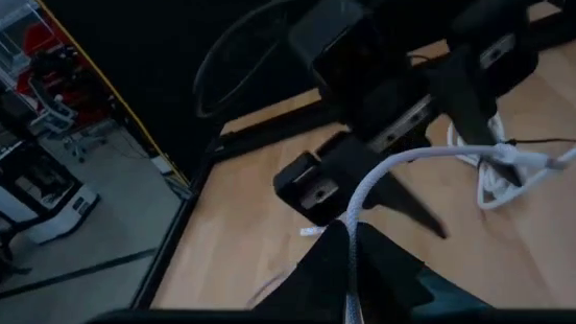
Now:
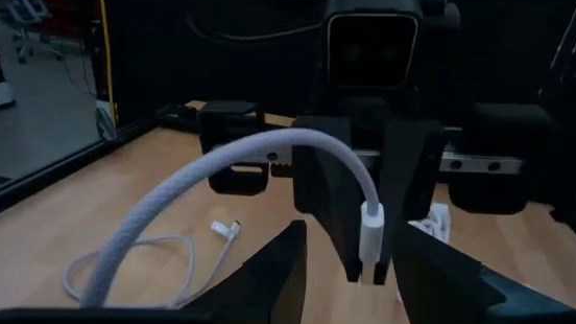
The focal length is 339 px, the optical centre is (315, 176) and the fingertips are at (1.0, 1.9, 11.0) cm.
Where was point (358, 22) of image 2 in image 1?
[330, 52]
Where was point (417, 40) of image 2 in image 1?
[374, 28]
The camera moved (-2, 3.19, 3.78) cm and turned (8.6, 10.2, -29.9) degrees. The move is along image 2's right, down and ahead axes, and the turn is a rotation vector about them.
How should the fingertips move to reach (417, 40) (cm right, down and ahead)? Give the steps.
In image 1: (374, 28)
Lens distortion: small
Without the rotation = (374, 28) rotated by (-8.6, -10.2, 29.9) degrees = (363, 117)
Parallax in y = 117 - 40 = 77 px
Pixels from centre = 117 - 176 = -59 px
Depth = (focal length · move down - pixels from centre · move ahead) / parallax = (339 · 3.19 - (-59) · 3.78) / 77 = (1081.41 - (-223.02)) / 77 = 1304.43 / 77 = 16.9 cm
Right of the camera = (x - centre x) · depth / focal length = (417 - 315) · 16.9 / 339 = 5.1 cm
Down from the camera = (y - centre y) · depth / focal length = (40 - 176) · 16.9 / 339 = -6.8 cm
Offset = (right, down, depth) - fingertips = (5.1, -6.8, 16.9) - (1.0, 1.9, 11.0) = (4.1, -8.7, 5.9) cm
Between the fingers? no
